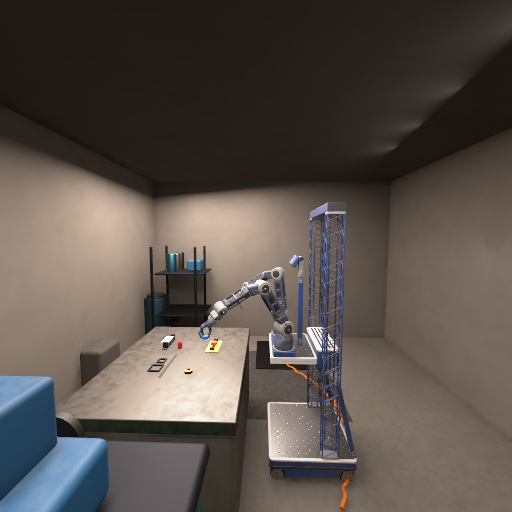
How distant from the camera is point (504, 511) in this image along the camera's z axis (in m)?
1.528

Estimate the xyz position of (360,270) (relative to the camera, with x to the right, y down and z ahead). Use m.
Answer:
(1.792, 0.249, 4.129)

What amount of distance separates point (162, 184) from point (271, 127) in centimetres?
268.2

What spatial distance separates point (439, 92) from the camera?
157.4 cm

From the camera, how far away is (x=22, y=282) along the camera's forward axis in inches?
74.61

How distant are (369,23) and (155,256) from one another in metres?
4.013

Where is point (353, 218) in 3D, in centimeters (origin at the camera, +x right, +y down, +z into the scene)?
(164.8, -63.4, 406.9)

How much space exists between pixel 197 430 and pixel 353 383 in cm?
227.7

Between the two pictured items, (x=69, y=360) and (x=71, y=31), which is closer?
(x=71, y=31)

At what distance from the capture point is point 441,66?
1.337m

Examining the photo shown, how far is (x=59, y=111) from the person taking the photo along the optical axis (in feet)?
5.986

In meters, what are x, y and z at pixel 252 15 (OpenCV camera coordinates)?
(-0.015, -1.033, 1.034)

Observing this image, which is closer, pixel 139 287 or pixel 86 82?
pixel 86 82

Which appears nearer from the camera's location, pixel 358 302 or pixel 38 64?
pixel 38 64

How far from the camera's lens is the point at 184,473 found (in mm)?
784

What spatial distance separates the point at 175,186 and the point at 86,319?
96.75 inches

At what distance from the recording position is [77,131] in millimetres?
2166

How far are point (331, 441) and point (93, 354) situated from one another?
93.32 inches

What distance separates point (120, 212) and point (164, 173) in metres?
0.866

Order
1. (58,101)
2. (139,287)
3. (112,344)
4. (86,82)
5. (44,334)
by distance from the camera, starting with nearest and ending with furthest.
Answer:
(86,82), (58,101), (44,334), (112,344), (139,287)

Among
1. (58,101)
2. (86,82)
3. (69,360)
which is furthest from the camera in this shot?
(69,360)

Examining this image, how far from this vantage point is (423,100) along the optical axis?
166.6 centimetres

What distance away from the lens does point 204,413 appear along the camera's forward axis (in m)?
1.301
